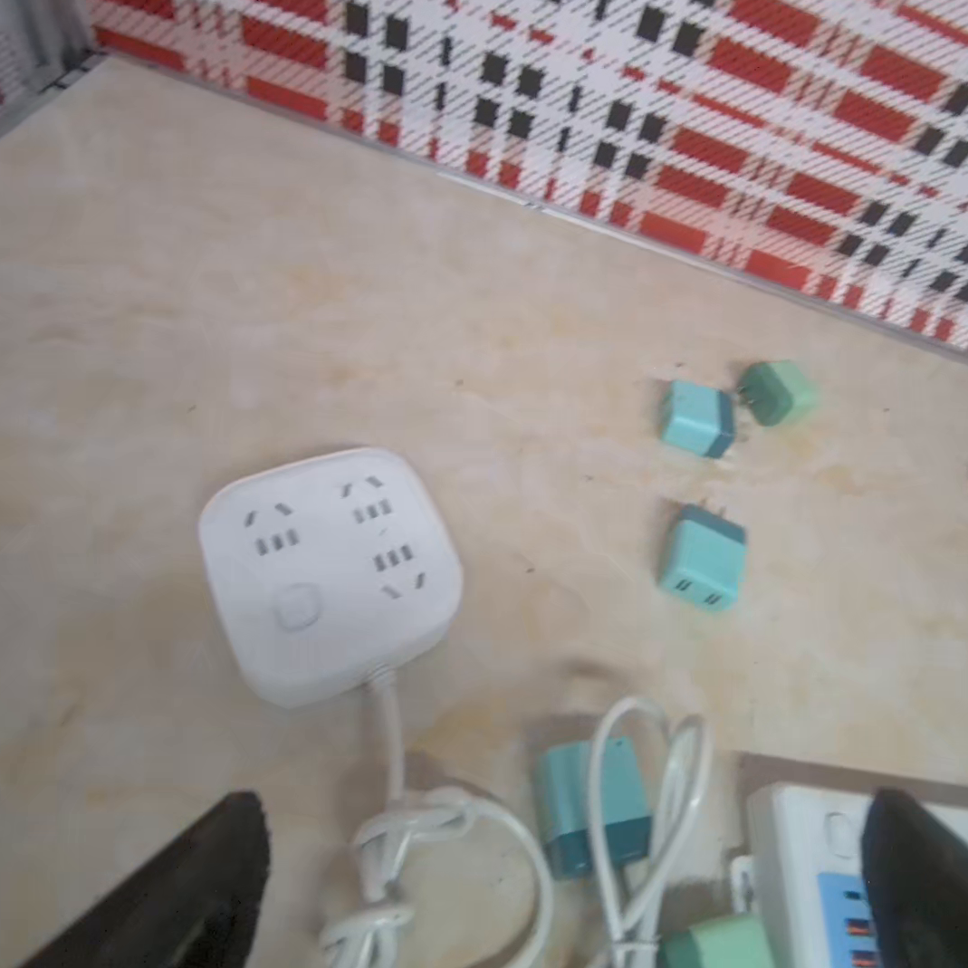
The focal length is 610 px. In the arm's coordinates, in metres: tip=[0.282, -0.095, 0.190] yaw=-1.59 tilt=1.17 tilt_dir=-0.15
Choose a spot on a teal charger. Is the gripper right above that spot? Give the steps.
Teal charger: at (559, 784)
Spot straight below the gripper: (413, 943)
Offset right in the picture ≈ 0.049 m
Offset up in the picture ≈ 0.048 m
Picture right, in the arm's axes = (cos(yaw), sin(yaw)) = (cos(-1.59), sin(-1.59)) = (-0.019, -1.000)
Picture up, in the arm's axes = (-sin(yaw), cos(yaw)) = (1.000, -0.019)
Move = offset right × picture right + offset up × picture up = 0.049 × (-0.019, -1.000) + 0.048 × (1.000, -0.019) = (0.047, -0.050) m
Target = tip + move = (0.282, -0.095) + (0.047, -0.050) = (0.329, -0.145) m
Distance to move = √(0.047² + (-0.050)²) = 0.069 m
Lined up (within 0.02 m)? 0.069 ≥ 0.02, so no
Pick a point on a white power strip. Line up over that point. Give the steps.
White power strip: at (800, 870)
Spot straight below the gripper: (413, 943)
Offset right in the picture ≈ 0.152 m
Offset up in the picture ≈ 0.023 m
Picture right, in the arm's axes = (cos(yaw), sin(yaw)) = (cos(-1.59), sin(-1.59)) = (-0.019, -1.000)
Picture up, in the arm's axes = (-sin(yaw), cos(yaw)) = (1.000, -0.019)
Move = offset right × picture right + offset up × picture up = 0.152 × (-0.019, -1.000) + 0.023 × (1.000, -0.019) = (0.020, -0.152) m
Target = tip + move = (0.282, -0.095) + (0.020, -0.152) = (0.302, -0.247) m
Distance to move = √(0.020² + (-0.152)²) = 0.153 m
Already lined up (within 0.02 m)? 0.153 ≥ 0.02, so no
